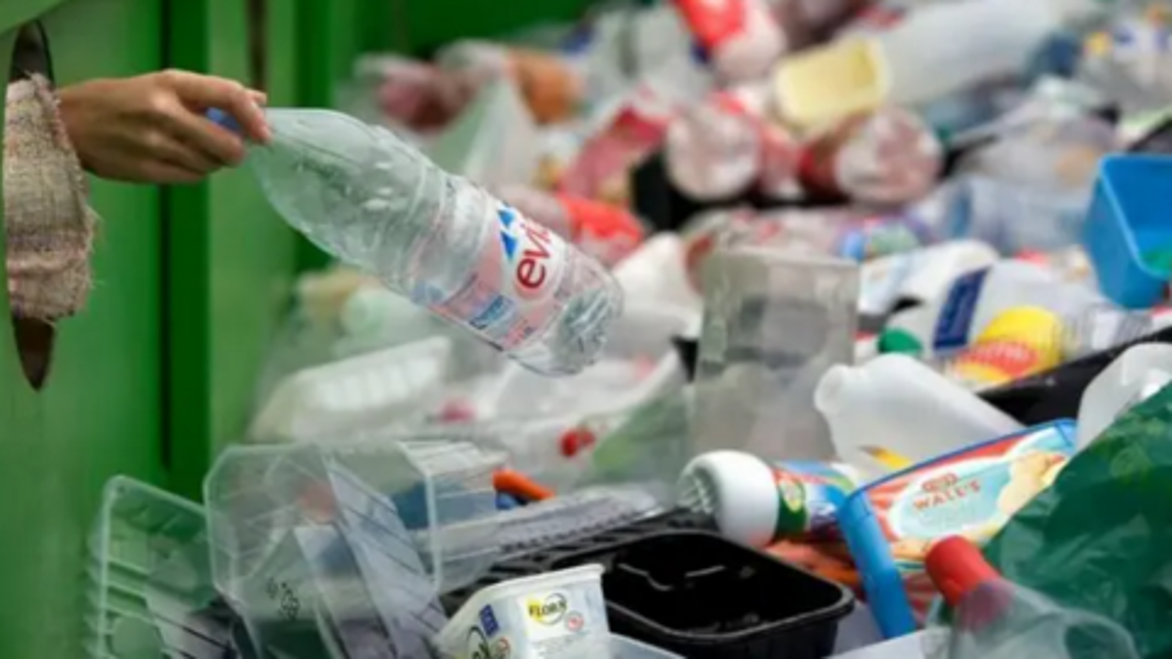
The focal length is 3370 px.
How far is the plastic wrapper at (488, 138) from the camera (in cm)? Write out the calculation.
Opposite edges: (426, 141), (538, 140)
Physical size ≈ 11.7 cm
Size in pixels = √((538 - 426)² + (141 - 140)²) = 112 px
Distance = focal length · physical size / size in pixels = 3370 · 11.7 / 112 = 352.0 cm
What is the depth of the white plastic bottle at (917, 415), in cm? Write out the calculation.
Opposite edges: (838, 458), (995, 407)
Physical size ≈ 11.7 cm
Size in pixels = √((995 - 838)² + (458 - 407)²) = 165 px
Distance = focal length · physical size / size in pixels = 3370 · 11.7 / 165 = 239.0 cm
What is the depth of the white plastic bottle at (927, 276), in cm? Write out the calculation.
Opposite edges: (859, 291), (998, 253)
Physical size ≈ 12.4 cm
Size in pixels = √((998 - 859)² + (291 - 253)²) = 144 px
Distance = focal length · physical size / size in pixels = 3370 · 12.4 / 144 = 290.2 cm
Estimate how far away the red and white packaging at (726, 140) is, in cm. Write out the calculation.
Opposite edges: (664, 142), (802, 143)
Physical size ≈ 14.3 cm
Size in pixels = √((802 - 664)² + (143 - 142)²) = 138 px
Distance = focal length · physical size / size in pixels = 3370 · 14.3 / 138 = 349.2 cm
